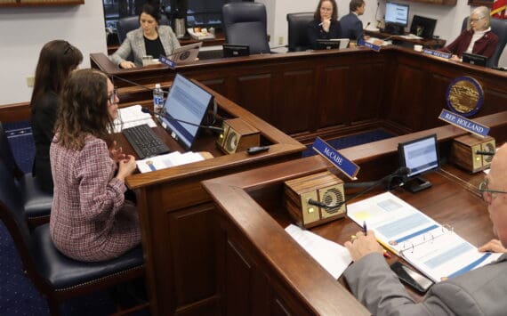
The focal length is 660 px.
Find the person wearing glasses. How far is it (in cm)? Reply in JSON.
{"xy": [91, 174], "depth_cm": 247.3}
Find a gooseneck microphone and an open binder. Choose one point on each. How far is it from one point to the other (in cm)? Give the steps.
Gooseneck microphone: pixel (366, 190), depth ≈ 259.3 cm
Open binder: pixel (418, 237), depth ≈ 236.6 cm
Offset across the image ≈ 21.7 cm
Depth offset = 259.3 − 236.6 = 22.7 cm
Straight-line distance = √(offset across the image² + depth offset²) = √(21.7² + 22.7²) = 31.4 cm
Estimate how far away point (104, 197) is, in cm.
251.2
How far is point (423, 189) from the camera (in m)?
2.698
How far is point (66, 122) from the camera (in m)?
2.552
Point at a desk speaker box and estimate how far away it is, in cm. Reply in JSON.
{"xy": [316, 192], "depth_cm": 241.3}
